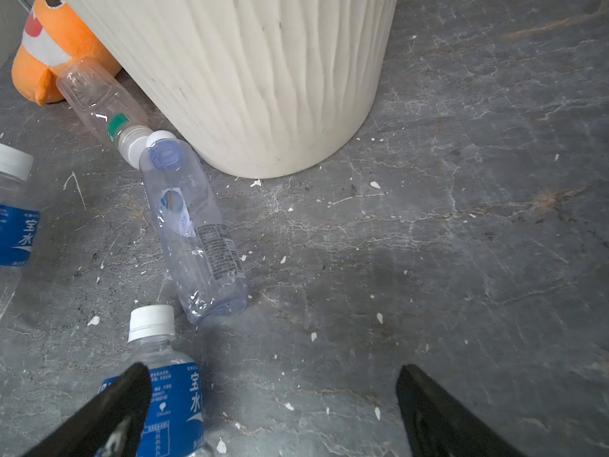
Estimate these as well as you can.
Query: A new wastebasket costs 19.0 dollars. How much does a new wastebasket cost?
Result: A new wastebasket costs 19.0 dollars.
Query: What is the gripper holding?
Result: Nothing
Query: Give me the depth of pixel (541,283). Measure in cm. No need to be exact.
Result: 19 centimeters
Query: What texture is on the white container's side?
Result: Ribbed
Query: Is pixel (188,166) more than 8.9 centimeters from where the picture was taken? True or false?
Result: True
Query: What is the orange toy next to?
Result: A clear plastic bottle
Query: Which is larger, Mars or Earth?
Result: Earth is larger
